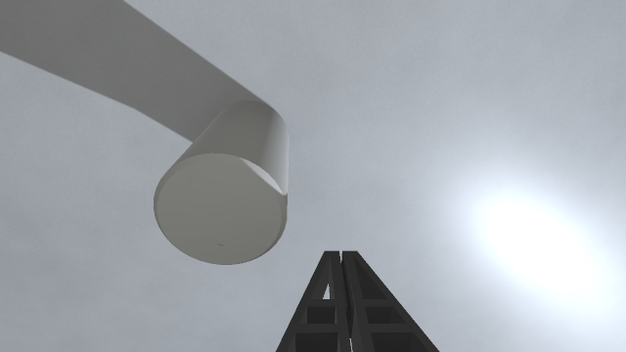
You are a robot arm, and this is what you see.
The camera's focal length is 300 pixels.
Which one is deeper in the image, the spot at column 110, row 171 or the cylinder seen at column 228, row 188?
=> the spot at column 110, row 171
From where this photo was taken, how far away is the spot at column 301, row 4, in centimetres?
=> roughly 9.9 centimetres
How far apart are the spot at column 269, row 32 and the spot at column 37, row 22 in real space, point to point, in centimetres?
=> roughly 7.3 centimetres
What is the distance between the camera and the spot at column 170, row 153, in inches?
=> roughly 4.6 inches
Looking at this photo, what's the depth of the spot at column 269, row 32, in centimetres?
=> roughly 10.2 centimetres
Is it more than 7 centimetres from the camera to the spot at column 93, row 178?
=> yes
